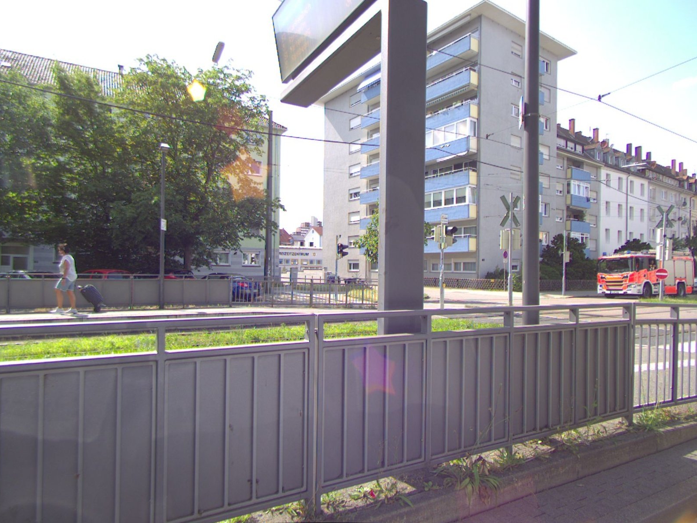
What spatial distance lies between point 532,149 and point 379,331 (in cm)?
693

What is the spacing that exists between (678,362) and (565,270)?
3531 cm

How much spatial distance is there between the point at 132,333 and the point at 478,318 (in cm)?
915

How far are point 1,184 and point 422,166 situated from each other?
22.4m

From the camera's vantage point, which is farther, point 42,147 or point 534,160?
point 42,147

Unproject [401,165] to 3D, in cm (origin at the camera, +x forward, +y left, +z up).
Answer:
(262, -32, 55)

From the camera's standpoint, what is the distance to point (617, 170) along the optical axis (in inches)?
2201

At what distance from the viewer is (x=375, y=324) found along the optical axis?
10851mm

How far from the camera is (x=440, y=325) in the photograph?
10655mm

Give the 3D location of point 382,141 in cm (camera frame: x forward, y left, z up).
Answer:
(255, -20, 68)

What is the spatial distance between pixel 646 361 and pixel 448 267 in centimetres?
3346

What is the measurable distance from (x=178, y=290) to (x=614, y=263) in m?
29.4

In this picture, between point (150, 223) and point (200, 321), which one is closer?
point (200, 321)

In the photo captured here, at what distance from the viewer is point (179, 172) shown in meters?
21.9

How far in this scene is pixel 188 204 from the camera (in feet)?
83.0

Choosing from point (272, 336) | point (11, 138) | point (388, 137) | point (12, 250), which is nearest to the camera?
point (388, 137)

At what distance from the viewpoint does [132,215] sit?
20.3m

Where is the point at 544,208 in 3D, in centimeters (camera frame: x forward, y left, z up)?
(4367, -1932, 508)

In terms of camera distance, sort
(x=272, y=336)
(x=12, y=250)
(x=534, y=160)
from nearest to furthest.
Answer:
(x=534, y=160) < (x=272, y=336) < (x=12, y=250)

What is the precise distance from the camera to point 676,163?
8051 centimetres

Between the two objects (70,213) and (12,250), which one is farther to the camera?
(12,250)

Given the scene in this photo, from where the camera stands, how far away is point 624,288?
28.9 metres

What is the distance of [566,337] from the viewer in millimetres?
9371
